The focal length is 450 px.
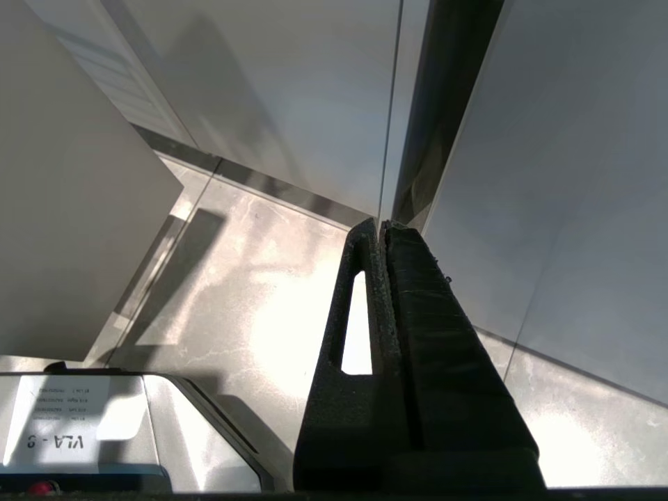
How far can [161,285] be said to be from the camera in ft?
2.566

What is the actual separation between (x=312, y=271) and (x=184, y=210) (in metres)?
0.262

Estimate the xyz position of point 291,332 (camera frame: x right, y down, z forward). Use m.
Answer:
(-0.070, 0.137, 0.749)

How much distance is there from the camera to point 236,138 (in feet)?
2.054

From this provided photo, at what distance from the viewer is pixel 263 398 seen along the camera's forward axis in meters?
0.720

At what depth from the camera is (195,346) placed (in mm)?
748

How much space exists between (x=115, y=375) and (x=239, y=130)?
33.2 cm

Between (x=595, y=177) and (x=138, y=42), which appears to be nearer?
(x=595, y=177)

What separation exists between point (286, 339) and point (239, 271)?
5.60 inches

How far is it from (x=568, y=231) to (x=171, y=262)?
656 millimetres

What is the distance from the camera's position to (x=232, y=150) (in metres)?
0.677

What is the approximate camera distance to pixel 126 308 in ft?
2.535

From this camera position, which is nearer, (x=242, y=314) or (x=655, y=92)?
(x=655, y=92)

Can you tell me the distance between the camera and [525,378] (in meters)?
0.715

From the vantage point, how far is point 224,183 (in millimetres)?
834

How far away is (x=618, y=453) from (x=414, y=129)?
2.008 ft

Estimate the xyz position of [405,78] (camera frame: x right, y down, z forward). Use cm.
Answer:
(6.0, -14.4, 37.3)

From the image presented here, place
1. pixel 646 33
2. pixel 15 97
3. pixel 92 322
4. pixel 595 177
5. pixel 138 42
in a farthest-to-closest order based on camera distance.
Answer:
pixel 92 322 > pixel 138 42 > pixel 15 97 > pixel 595 177 > pixel 646 33

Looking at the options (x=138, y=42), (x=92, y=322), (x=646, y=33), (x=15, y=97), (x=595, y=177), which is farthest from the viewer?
(x=92, y=322)

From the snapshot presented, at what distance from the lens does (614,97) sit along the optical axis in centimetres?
19.7

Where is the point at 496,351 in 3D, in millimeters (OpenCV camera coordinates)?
(268, 166, 727)

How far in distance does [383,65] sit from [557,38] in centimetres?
20.3

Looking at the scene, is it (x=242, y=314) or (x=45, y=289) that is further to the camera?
(x=242, y=314)
